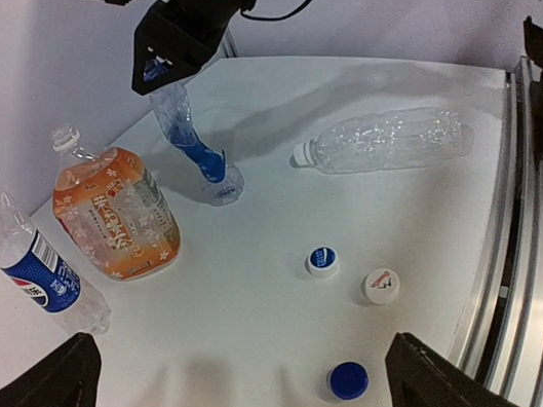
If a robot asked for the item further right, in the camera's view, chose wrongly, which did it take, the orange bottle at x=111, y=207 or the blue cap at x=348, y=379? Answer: The orange bottle
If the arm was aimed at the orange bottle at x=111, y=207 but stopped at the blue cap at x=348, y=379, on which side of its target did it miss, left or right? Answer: Right
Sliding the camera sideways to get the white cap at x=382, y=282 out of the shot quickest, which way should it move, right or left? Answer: Left
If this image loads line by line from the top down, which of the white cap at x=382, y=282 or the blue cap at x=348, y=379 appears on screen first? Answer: The white cap
